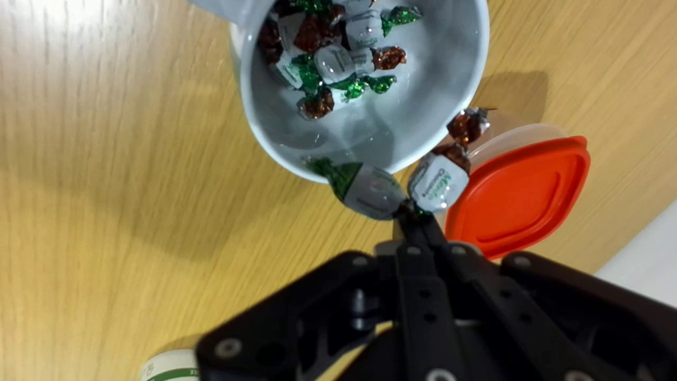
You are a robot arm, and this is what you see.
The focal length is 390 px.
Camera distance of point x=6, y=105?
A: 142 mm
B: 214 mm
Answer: B
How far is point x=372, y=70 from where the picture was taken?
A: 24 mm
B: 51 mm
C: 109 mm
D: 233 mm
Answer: D
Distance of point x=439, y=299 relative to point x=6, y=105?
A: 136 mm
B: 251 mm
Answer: B
